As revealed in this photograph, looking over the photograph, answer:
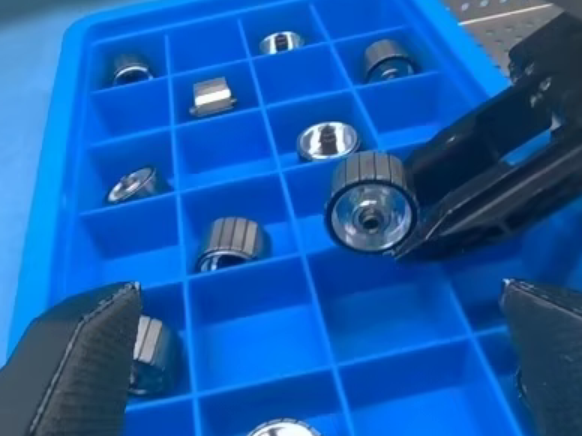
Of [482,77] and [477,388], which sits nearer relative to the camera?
[477,388]

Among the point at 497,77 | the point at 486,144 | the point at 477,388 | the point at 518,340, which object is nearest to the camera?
the point at 518,340

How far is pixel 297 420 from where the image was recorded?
0.224m

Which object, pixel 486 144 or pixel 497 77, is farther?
pixel 497 77

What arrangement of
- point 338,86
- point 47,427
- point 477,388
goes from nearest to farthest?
point 47,427 → point 477,388 → point 338,86

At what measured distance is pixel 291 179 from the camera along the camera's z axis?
0.298 m

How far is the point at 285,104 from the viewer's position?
1.100 feet

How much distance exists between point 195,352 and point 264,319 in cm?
4.3

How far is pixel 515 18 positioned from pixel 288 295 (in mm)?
300

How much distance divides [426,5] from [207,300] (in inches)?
9.24

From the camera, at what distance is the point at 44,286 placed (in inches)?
9.12

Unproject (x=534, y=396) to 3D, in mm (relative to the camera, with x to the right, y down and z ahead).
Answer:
(39, 29, 94)

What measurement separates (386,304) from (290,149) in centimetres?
12.2

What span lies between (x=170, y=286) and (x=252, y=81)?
0.169 m

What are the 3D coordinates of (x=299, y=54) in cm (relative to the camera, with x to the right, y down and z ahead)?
(0.5, -10.2, 37.4)

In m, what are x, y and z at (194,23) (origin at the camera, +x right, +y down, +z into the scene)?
(-0.067, -0.134, 0.405)

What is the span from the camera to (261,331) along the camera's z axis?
0.263 metres

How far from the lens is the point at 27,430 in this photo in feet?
0.198

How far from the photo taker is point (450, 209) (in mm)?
245

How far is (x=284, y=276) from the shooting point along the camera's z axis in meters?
0.260

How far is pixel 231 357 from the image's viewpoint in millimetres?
255

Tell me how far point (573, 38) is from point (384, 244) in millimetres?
107
